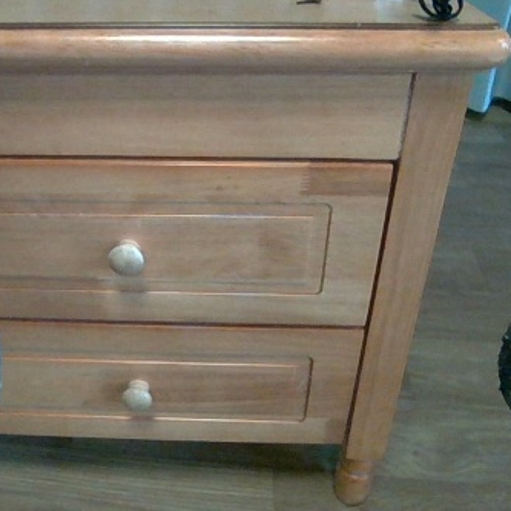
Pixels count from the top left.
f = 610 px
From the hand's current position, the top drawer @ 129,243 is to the left.
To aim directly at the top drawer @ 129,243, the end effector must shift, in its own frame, down.
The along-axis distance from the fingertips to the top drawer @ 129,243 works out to 297mm.
